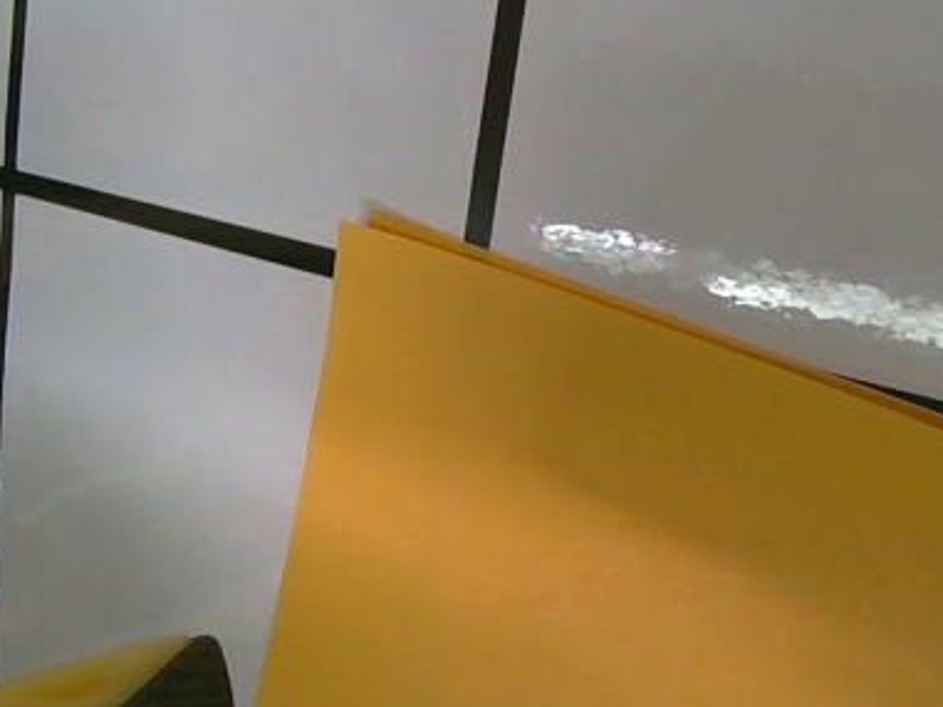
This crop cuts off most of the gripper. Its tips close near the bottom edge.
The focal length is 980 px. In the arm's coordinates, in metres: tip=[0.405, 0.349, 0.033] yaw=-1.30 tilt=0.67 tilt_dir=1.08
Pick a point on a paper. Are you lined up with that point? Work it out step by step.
Paper: at (642, 589)
Where the gripper would land if it went straight down: (679, 627)
Offset right in the image ≈ -0.004 m
Offset up in the image ≈ 0.004 m
Image right, in the arm's axes = (cos(yaw), sin(yaw)) = (cos(-1.30), sin(-1.30)) = (0.267, -0.964)
Image up, in the arm's axes = (-sin(yaw), cos(yaw)) = (0.964, 0.267)
Move = offset right * image right + offset up * image up = -0.004 * (0.267, -0.964) + 0.004 * (0.964, 0.267) = (0.003, 0.005) m
Goal = tip + move = (0.405, 0.349) + (0.003, 0.005) = (0.408, 0.354) m
Length of the move = sqrt(0.003^2 + 0.005^2) = 0.006 m
Lined up (within 0.02 m)? 0.006 < 0.02, so yes
